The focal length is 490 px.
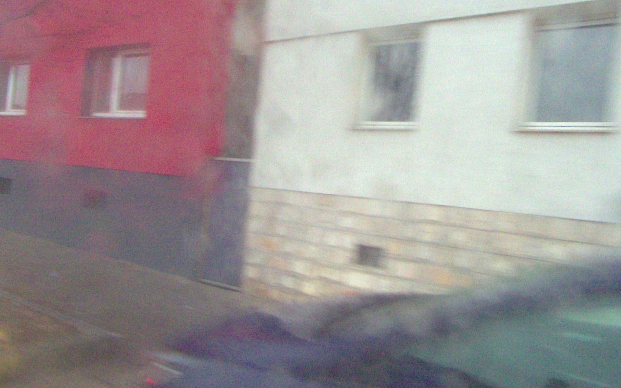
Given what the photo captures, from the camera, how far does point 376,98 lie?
6354 millimetres

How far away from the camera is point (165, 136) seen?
7.83m

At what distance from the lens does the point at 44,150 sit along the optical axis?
9.59 metres

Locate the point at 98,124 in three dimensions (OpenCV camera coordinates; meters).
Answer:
(-3.70, -1.17, 8.79)

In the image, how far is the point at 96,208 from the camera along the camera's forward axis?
8956mm

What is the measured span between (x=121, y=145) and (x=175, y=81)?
1525 mm

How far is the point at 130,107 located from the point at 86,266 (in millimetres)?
2961

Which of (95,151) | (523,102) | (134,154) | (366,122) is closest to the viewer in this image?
(523,102)

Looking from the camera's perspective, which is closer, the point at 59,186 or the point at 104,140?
the point at 104,140

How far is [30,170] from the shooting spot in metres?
9.87

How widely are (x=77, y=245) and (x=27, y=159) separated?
237 cm

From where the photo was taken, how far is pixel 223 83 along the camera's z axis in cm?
754

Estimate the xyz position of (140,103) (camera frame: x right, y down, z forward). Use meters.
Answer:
(-3.01, -1.53, 8.91)

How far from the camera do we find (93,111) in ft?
30.3

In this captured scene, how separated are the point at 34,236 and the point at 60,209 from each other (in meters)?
0.96

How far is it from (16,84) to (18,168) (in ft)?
6.45

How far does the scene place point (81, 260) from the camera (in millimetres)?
7885

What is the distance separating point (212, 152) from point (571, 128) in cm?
490

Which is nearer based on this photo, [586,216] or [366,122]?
[586,216]

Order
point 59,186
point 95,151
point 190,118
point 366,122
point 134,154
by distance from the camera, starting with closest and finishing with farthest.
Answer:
1. point 366,122
2. point 190,118
3. point 134,154
4. point 95,151
5. point 59,186

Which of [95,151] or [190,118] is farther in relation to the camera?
[95,151]

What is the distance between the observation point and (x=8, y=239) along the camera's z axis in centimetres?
925

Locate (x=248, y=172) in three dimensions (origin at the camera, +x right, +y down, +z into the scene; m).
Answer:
(-0.85, -0.29, 6.88)
